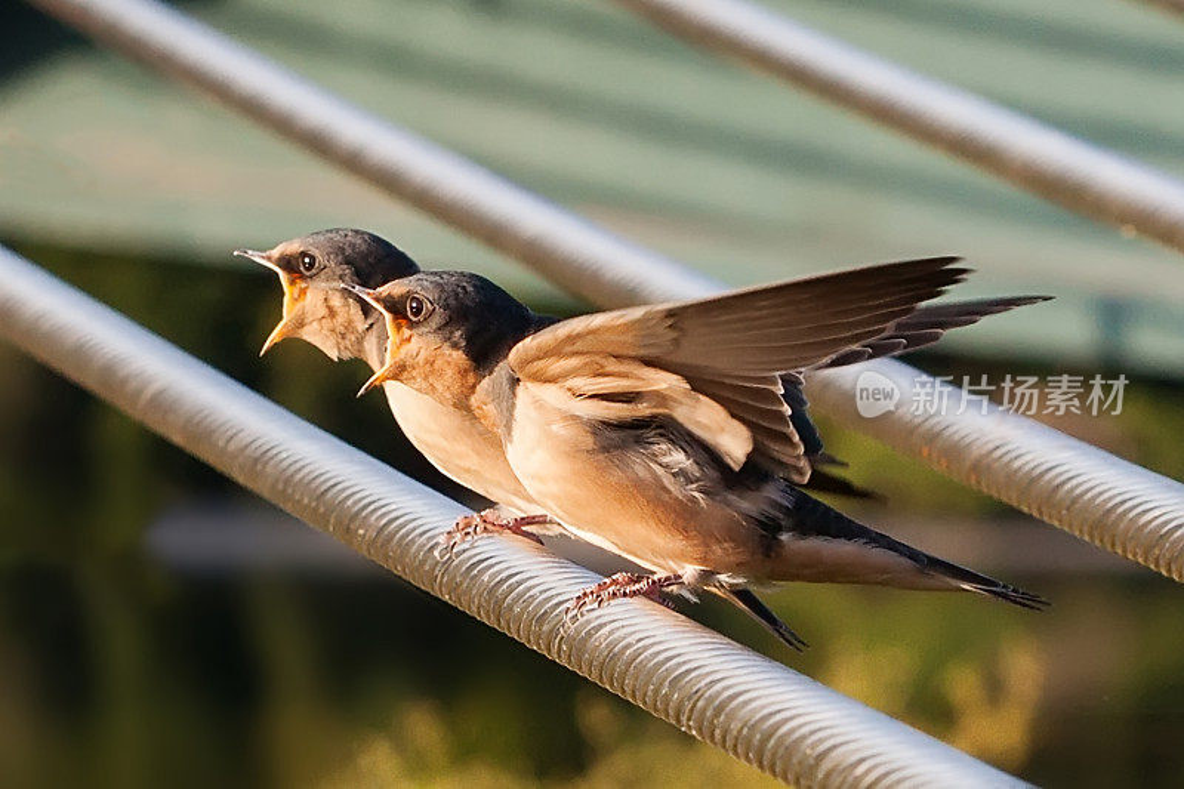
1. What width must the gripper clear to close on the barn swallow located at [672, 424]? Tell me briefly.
In reality, the barn swallow located at [672, 424] is 6.0 cm wide.
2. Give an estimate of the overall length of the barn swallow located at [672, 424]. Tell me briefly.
Physically, the barn swallow located at [672, 424] is about 14.5 cm in length.
